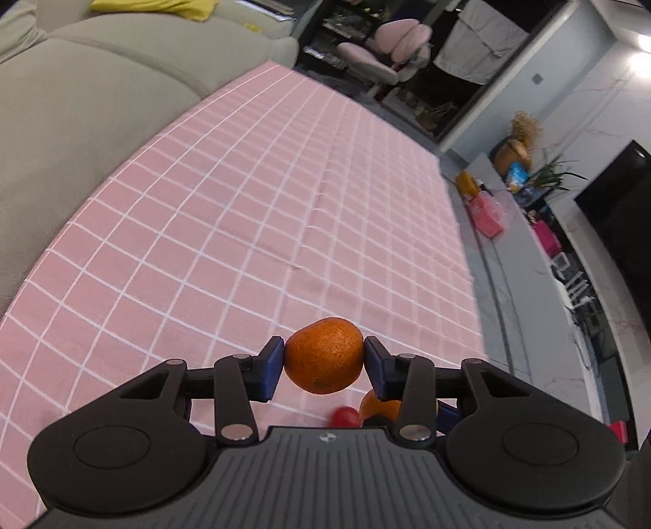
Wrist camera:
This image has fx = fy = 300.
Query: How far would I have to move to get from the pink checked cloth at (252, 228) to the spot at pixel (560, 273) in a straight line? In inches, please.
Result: Around 73.3 in.
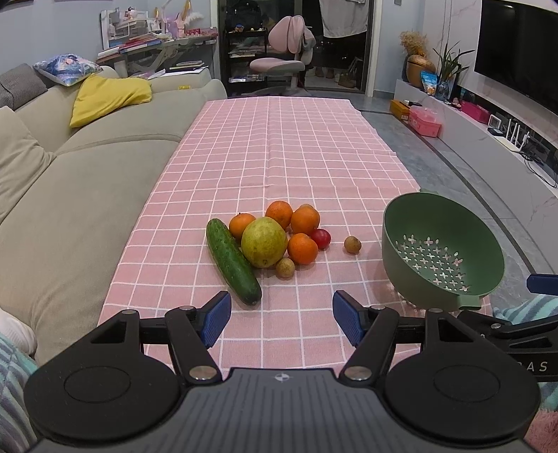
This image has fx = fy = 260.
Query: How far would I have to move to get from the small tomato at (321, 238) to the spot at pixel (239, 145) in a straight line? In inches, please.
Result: Around 15.6 in.
